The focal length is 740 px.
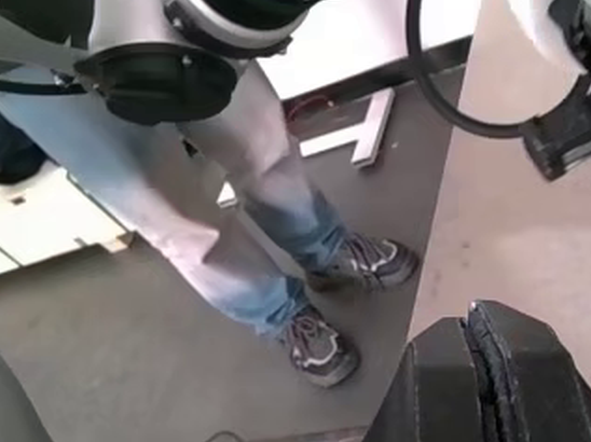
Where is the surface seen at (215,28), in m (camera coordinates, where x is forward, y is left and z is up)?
(0.320, 0.032, 0.079)

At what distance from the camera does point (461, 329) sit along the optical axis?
8.6 cm

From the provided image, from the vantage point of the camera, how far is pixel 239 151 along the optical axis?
3.928 ft

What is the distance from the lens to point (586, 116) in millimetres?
156

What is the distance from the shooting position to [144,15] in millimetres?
325

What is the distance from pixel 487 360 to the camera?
0.078m

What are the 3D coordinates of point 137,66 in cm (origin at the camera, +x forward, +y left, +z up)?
(33.5, 6.7, 6.6)

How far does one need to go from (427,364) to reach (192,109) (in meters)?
0.303

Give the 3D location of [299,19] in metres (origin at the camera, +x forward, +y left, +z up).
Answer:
(0.321, -0.002, 0.085)

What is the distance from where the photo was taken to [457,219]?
1.063 ft

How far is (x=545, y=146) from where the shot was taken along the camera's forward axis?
6.28 inches

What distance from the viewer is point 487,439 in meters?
0.067

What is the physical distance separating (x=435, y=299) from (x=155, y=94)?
0.156 m

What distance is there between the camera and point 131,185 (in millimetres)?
1040
